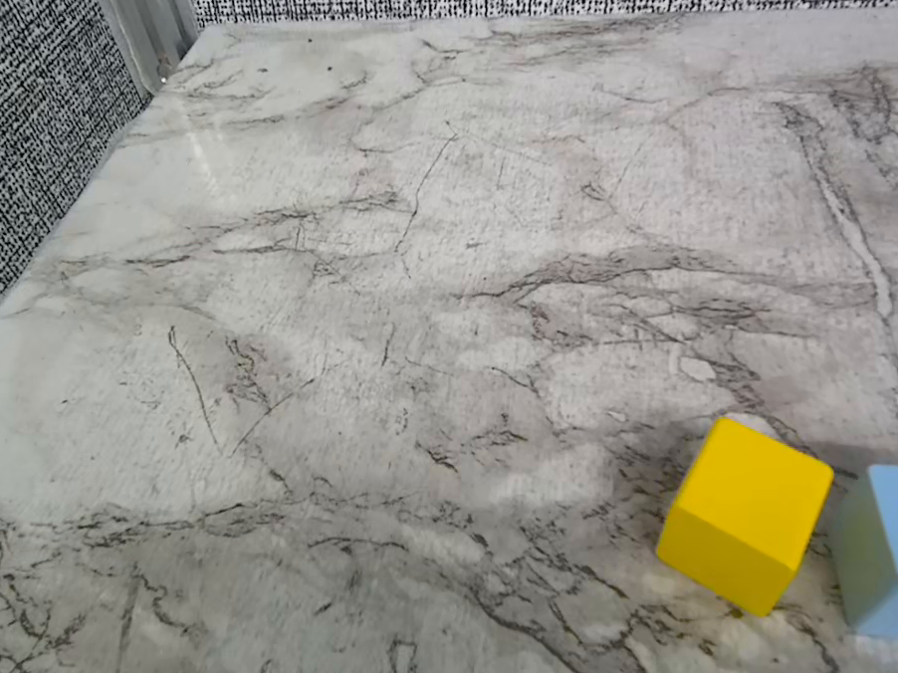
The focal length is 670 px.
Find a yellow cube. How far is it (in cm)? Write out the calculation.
Location: (745, 514)
Endpoints: (709, 589), (781, 442)
Size in pixels = sqrt((781 - 709)^2 + (589 - 442)^2) = 164 px
Physical size: about 4.0 cm
Depth = focal length * physical size / size in pixels = 670 * 4.0 / 164 = 16.3 cm
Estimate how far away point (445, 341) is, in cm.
23.9
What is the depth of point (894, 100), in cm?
28.7
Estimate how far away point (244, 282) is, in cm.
27.3
